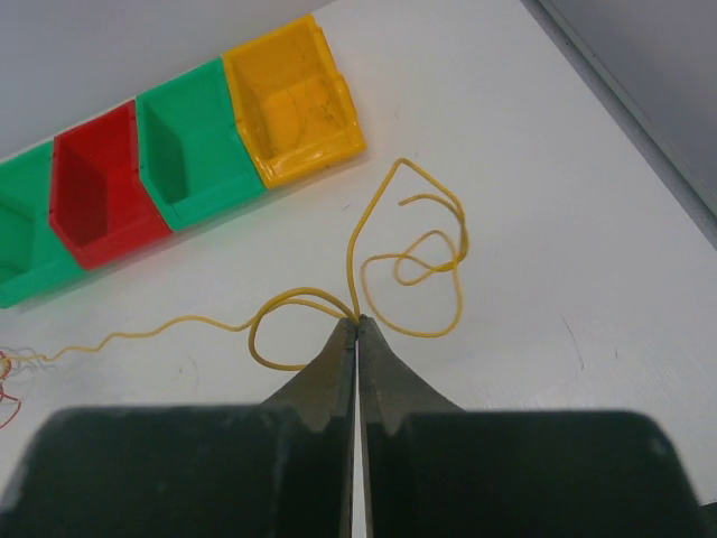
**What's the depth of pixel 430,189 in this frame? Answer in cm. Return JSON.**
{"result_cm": 46.1}

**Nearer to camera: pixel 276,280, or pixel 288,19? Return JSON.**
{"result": "pixel 276,280"}

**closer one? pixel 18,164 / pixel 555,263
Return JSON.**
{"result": "pixel 555,263"}

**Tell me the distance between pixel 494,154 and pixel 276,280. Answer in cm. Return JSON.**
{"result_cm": 26.7}

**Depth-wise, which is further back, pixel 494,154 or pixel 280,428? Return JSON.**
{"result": "pixel 494,154"}

